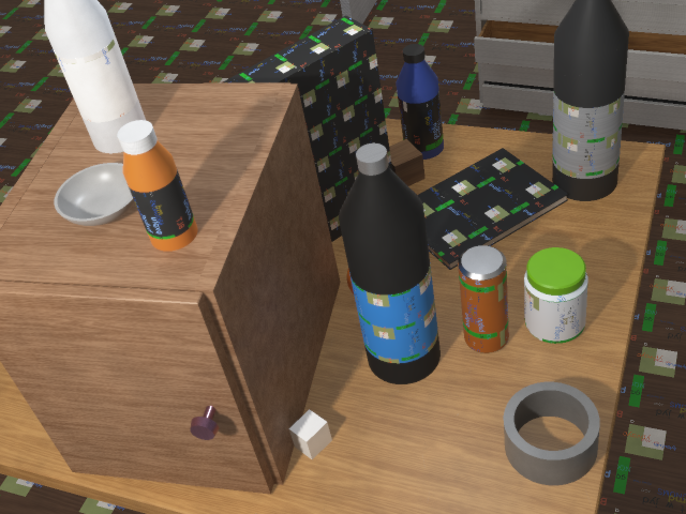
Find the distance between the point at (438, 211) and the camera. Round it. 4 feet
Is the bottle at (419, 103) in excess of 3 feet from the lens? Yes
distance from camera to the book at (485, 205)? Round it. 4 feet
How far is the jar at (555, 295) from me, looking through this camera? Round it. 3 feet
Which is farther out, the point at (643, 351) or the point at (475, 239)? The point at (643, 351)
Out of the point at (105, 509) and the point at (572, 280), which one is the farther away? The point at (105, 509)
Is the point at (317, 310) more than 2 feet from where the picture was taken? Yes
